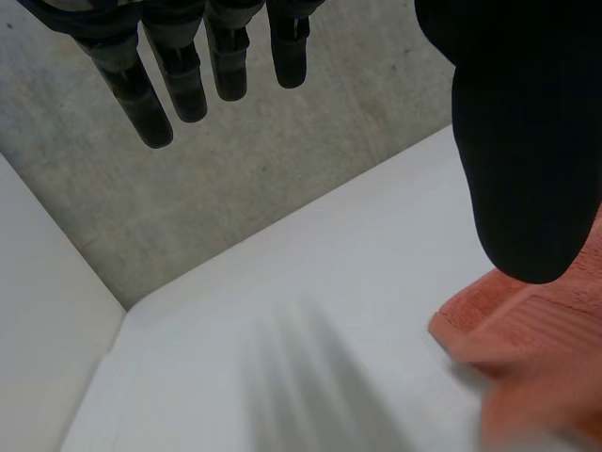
> For this image, determine the depth of point (276, 161). Tell me briefly.
Point (276, 161) has a depth from the camera of 69.2cm.
> For this image, determine the depth of point (274, 336). Tell me briefly.
Point (274, 336) has a depth from the camera of 39.7cm.
> For this image, determine the depth of point (31, 409). Tell me briefly.
Point (31, 409) has a depth from the camera of 37.0cm.
